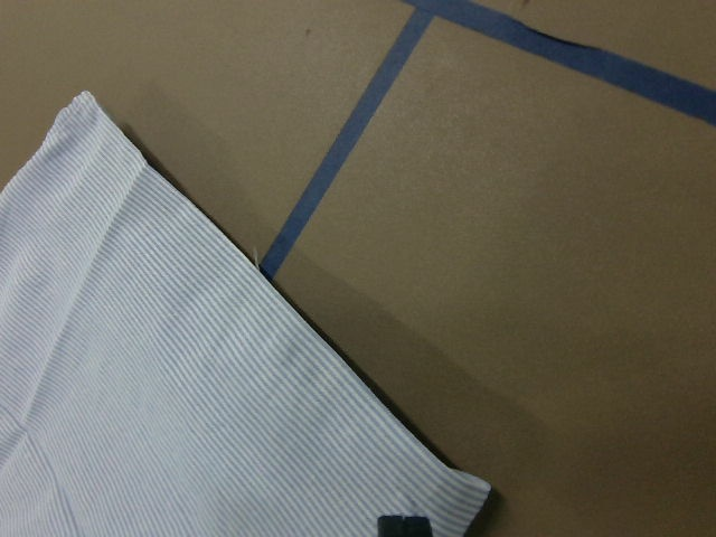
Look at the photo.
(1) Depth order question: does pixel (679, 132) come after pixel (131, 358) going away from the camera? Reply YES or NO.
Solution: NO.
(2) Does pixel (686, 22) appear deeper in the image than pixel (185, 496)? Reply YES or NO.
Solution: NO.
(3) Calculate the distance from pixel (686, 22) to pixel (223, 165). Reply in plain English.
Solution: 19.8 cm
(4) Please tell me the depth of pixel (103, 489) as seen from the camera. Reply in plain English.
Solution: Roughly 24.5 cm from the viewpoint.
